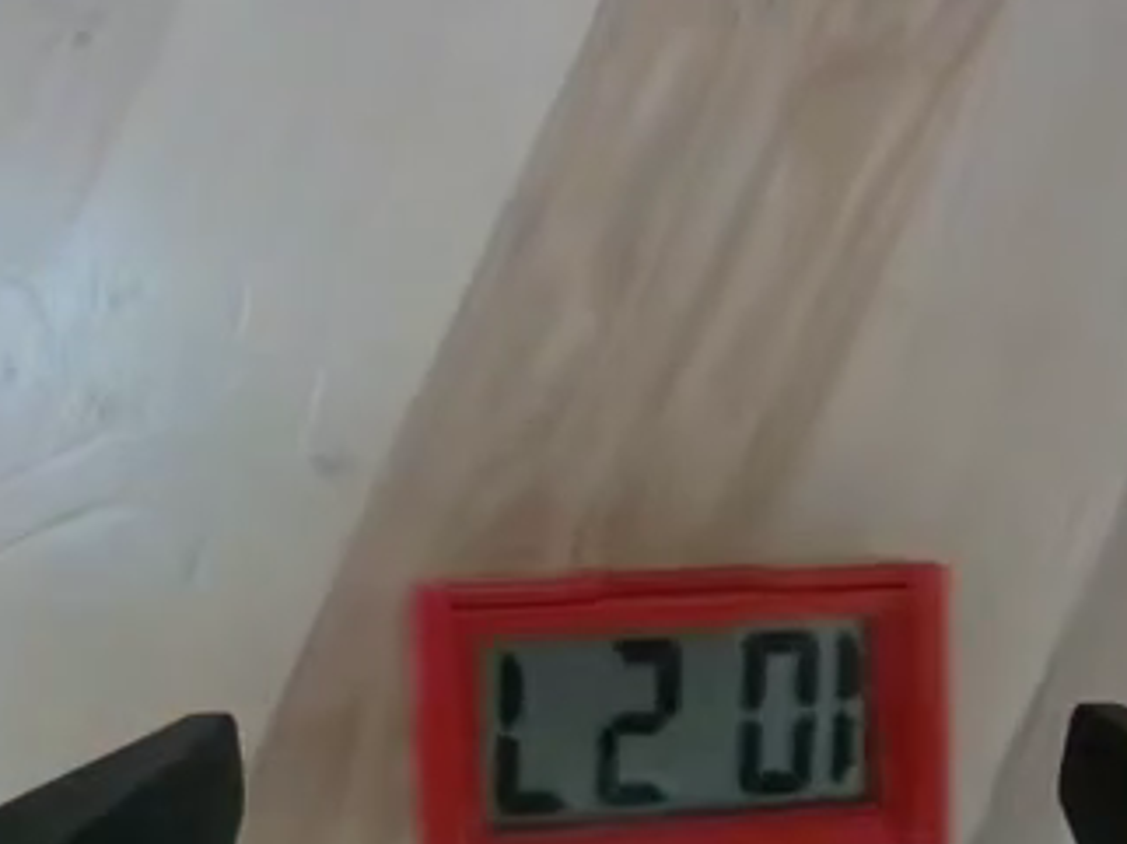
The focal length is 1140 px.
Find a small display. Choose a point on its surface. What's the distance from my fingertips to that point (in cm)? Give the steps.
Where the fingertips would meet: at (669, 761), depth ≈ 11.0 cm
Small display: at (638, 723), depth ≈ 13.2 cm
Ahead = object depth - fingertip depth = 13.2 - 11.0 = 2.2 cm
Right of the fingertips ≈ -0.1 cm
Down from the fingertips ≈ 0.0 cm
Total distance = √(ahead² + right² + down²) = √(2.2² + (-0.1)² + 0.0²) = 2.2 cm
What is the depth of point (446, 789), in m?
0.128
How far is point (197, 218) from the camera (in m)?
0.133
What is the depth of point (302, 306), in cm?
13.5
